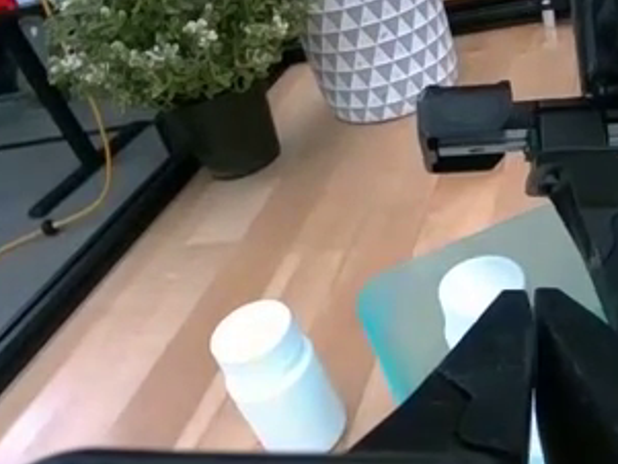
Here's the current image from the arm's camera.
The point at <530, 376> sits 0.08 meters from the camera.
The point at <272, 341> sits 0.28 meters from the camera.
The point at <372, 325> sits 0.28 meters from the camera.
The point at <588, 247> sits 0.22 meters from the camera.
The point at <452, 300> sits 0.25 meters from the camera.
